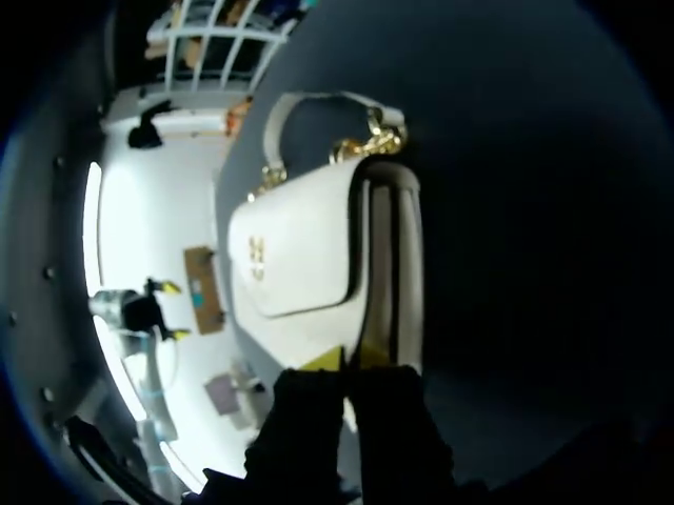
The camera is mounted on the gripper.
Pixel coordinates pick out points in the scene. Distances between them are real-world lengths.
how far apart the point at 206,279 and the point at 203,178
1.26 metres
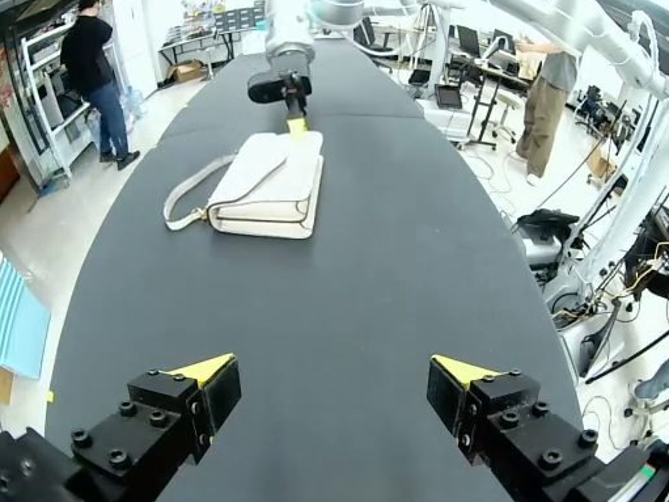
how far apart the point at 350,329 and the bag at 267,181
0.21 metres
